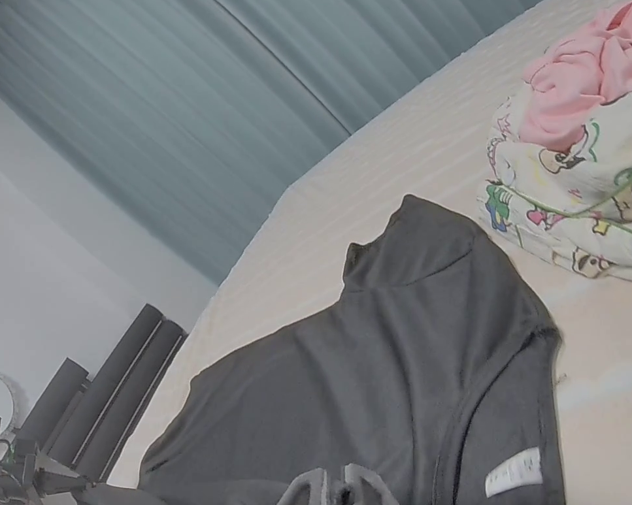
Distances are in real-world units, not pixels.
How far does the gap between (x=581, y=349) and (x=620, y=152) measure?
0.12 m

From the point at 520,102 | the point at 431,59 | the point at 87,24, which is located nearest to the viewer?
the point at 520,102

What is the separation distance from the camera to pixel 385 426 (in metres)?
0.22

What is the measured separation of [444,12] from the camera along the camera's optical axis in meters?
1.23

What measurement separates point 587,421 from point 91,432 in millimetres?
2272

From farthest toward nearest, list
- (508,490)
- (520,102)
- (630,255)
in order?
(520,102) > (630,255) > (508,490)

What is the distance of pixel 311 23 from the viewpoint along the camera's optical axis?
1401mm

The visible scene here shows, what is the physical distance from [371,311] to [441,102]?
641 mm

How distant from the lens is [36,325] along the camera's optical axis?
5.788 ft

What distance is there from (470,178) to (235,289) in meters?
0.69

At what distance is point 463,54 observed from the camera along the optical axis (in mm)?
1039

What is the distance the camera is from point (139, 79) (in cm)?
174.3

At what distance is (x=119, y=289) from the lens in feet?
7.14

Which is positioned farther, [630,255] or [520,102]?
[520,102]

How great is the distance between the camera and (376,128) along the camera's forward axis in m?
1.09

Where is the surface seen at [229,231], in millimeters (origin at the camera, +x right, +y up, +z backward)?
(-598, 151, -2328)

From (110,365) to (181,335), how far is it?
55.6 centimetres

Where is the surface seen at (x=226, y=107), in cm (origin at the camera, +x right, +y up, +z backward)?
(-48.3, 79.2, -176.4)

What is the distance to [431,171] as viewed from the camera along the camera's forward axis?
0.50m

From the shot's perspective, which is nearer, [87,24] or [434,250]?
[434,250]

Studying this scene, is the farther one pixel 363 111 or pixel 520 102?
pixel 363 111

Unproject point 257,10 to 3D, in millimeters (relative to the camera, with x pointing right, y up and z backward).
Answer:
(-273, 1131, -1412)

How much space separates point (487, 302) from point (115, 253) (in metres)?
2.53
